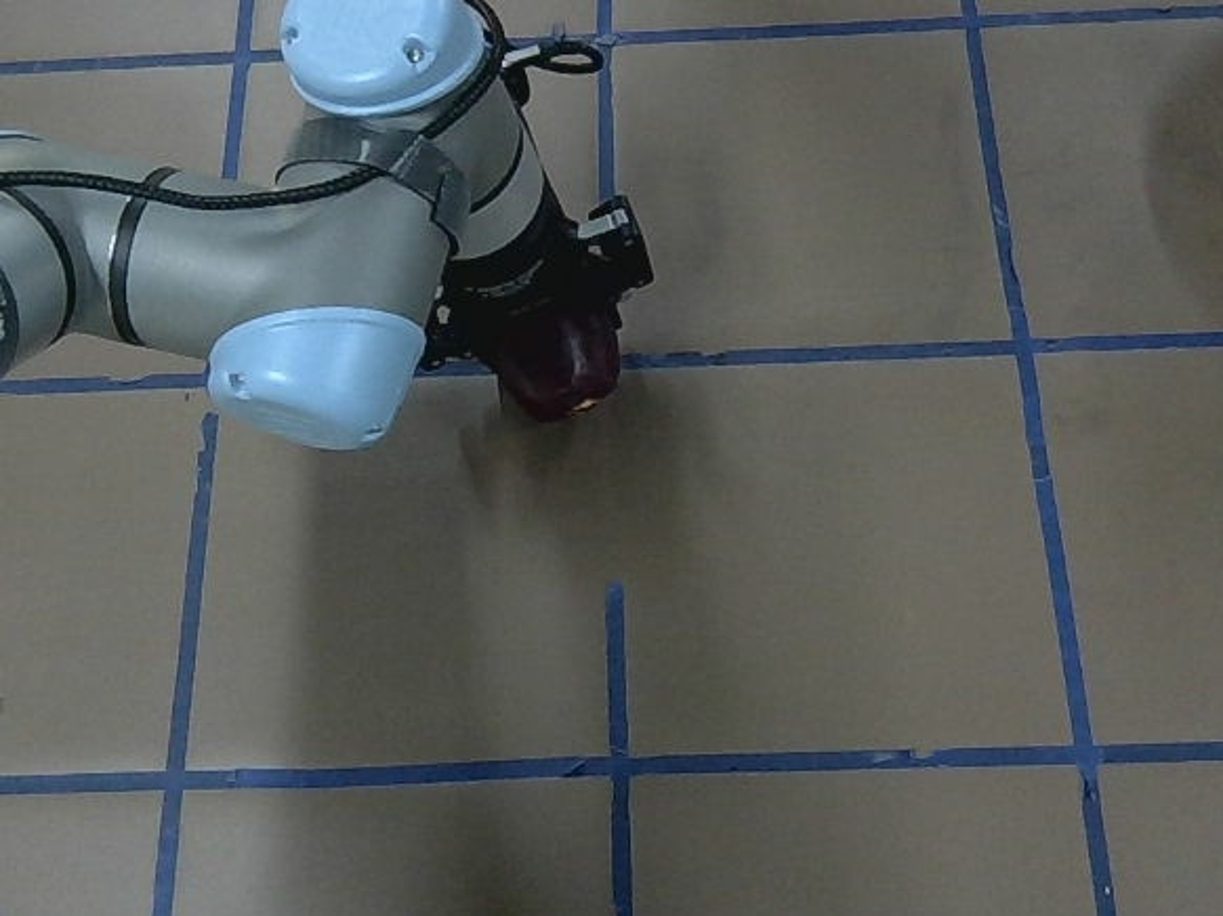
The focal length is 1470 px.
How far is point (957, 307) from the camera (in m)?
0.886
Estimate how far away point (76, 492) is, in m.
0.868
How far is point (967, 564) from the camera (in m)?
0.824
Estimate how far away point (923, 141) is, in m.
0.939
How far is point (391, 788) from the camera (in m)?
0.788
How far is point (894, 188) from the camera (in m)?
0.923
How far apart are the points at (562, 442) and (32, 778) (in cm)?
34.6
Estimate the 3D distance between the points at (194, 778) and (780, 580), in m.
0.340
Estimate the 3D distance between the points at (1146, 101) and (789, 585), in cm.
40.1
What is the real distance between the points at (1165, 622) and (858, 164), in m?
0.333
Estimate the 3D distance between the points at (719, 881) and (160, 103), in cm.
61.2
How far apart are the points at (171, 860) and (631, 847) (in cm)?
24.3
